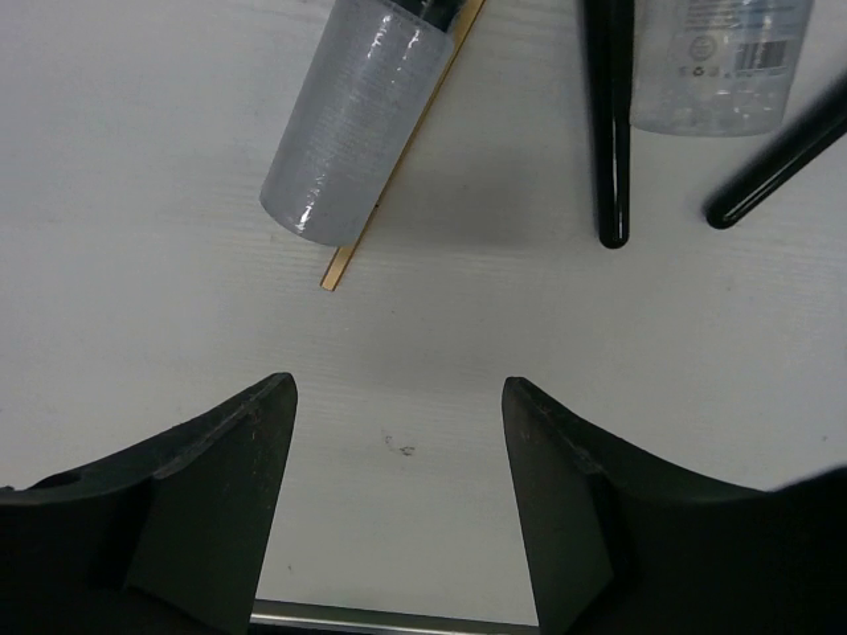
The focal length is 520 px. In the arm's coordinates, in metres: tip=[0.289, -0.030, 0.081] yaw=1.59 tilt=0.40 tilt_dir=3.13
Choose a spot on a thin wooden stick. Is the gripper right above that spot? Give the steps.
Thin wooden stick: pixel (339, 263)
Going straight down, the gripper lands at: (404, 292)
Offset right in the picture ≈ -0.025 m
Offset up in the picture ≈ 0.013 m
Picture right, in the arm's axes = (cos(yaw), sin(yaw)) = (cos(1.59), sin(1.59)) = (-0.019, 1.000)
Picture up, in the arm's axes = (-sin(yaw), cos(yaw)) = (-1.000, -0.019)
Move = offset right * picture right + offset up * picture up = -0.025 * (-0.019, 1.000) + 0.013 * (-1.000, -0.019) = (-0.013, -0.025) m
Goal = tip + move = (0.289, -0.030) + (-0.013, -0.025) = (0.276, -0.055) m
Distance to move = sqrt((-0.013)^2 + (-0.025)^2) = 0.028 m
Lined up (within 0.02 m)? 0.028 >= 0.02, so no
